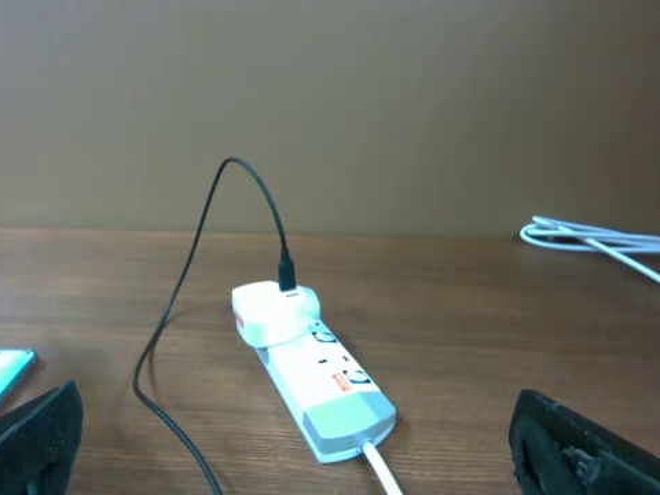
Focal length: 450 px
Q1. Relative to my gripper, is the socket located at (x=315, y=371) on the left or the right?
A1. Pretty sure it's right.

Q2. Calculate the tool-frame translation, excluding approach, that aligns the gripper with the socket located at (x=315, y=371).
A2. Move 1 centimetre to the right and 16 centimetres down.

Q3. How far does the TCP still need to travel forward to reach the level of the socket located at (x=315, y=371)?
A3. 20 centimetres or so.

